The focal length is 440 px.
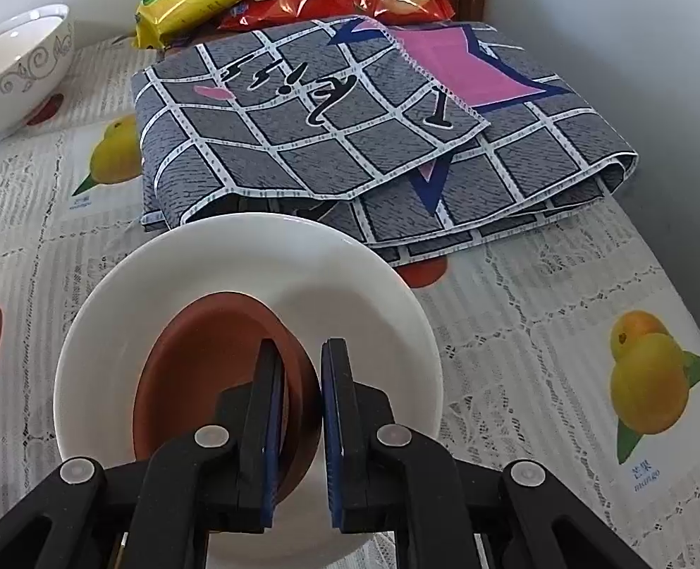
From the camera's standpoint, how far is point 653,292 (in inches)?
7.95

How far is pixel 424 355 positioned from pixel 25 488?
186 millimetres

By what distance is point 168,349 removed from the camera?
0.413 ft

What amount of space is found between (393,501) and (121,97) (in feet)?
1.163

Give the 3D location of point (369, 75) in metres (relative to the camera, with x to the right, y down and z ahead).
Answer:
(0.014, -0.125, 0.241)

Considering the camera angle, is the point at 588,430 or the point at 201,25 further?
the point at 201,25

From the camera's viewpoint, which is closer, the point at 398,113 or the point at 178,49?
the point at 398,113

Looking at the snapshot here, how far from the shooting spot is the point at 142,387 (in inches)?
4.87

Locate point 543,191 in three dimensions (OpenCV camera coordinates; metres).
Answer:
(0.096, -0.043, 0.196)

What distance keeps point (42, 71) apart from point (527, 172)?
35.6cm

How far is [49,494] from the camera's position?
0.184ft

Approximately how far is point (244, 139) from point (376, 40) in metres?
0.117

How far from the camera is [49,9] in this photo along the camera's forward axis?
0.971 feet

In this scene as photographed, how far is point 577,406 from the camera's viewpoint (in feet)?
0.568

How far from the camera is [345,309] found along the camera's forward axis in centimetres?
15.1

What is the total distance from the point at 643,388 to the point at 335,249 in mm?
165

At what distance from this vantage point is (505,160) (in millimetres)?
212

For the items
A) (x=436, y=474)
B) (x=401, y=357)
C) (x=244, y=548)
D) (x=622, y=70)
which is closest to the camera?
(x=436, y=474)

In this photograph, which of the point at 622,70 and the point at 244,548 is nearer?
the point at 244,548

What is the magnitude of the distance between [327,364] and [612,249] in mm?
194

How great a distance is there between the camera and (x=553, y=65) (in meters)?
0.390

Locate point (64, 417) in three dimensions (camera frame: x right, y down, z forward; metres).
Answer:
(-0.088, 0.044, 0.111)

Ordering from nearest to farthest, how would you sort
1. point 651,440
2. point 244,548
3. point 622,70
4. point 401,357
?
1. point 244,548
2. point 401,357
3. point 651,440
4. point 622,70
